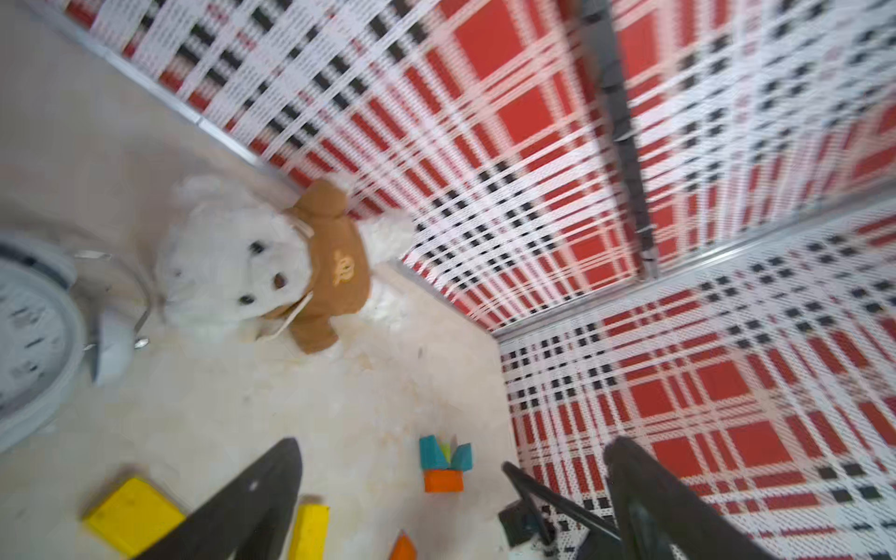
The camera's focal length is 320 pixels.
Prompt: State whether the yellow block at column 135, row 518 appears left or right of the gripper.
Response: Left

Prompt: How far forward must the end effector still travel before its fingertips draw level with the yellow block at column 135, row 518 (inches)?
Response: 2.4 in

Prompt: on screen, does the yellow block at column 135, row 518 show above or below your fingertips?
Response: Below

